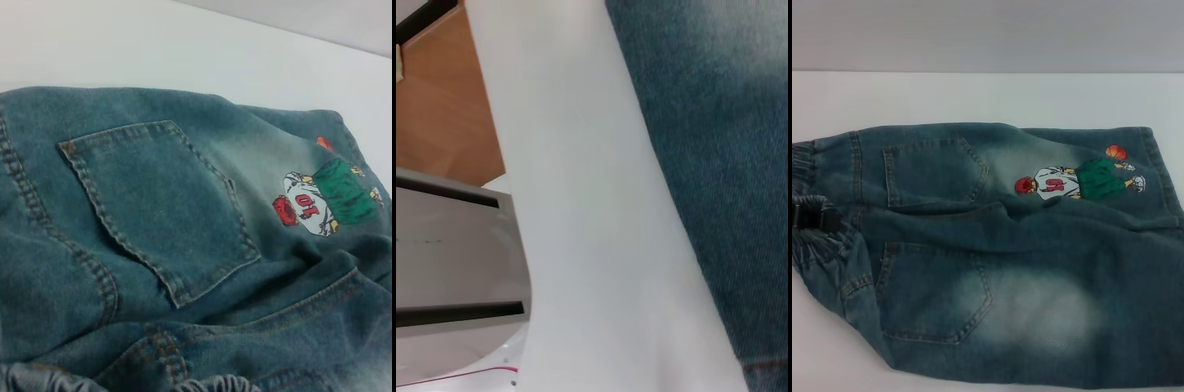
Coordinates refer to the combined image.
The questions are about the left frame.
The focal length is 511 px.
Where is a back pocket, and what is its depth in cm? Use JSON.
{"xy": [155, 207], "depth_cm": 31.3}
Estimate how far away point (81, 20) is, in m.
0.380
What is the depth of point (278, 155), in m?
0.428
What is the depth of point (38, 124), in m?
0.283
